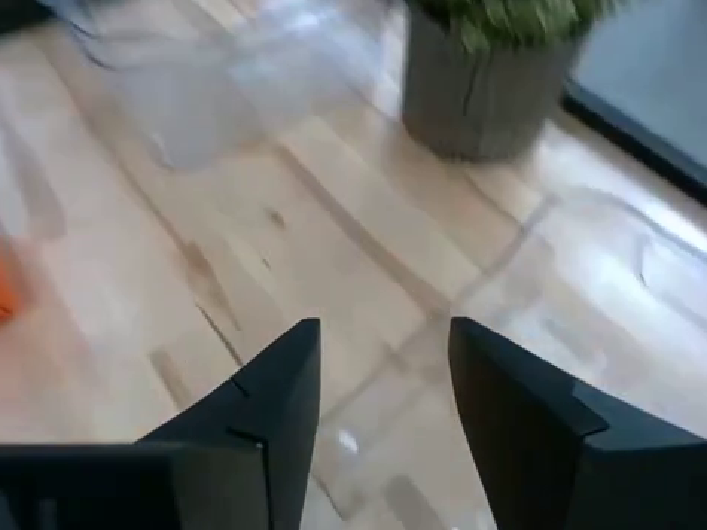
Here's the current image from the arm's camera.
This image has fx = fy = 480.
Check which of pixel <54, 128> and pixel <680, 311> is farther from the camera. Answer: Pixel <54, 128>
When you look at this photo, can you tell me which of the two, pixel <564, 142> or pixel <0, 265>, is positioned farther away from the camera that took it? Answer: Pixel <564, 142>
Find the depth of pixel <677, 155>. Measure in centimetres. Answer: 39.1 cm
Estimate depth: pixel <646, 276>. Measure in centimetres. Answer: 34.1 cm
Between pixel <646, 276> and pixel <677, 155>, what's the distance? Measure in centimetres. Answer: 12.3 cm
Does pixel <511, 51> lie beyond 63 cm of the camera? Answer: Nope
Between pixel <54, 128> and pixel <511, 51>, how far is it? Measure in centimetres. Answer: 37.6 cm
